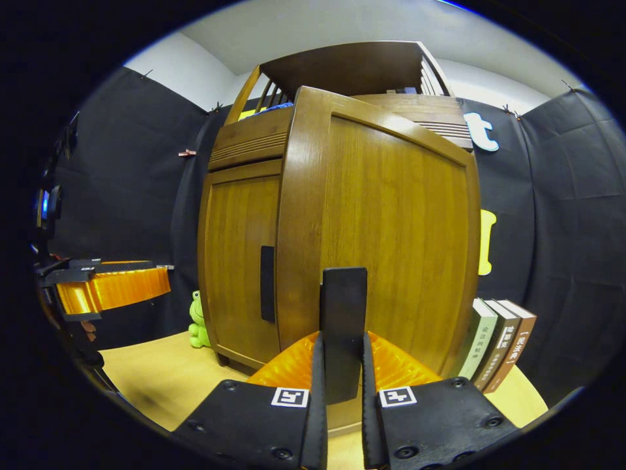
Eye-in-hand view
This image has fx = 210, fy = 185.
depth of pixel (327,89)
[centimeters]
67.8
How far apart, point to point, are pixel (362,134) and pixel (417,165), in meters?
0.071
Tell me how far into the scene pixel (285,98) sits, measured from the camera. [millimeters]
775
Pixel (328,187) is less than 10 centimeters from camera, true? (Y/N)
N.
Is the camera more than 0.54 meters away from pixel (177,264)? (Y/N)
Y.
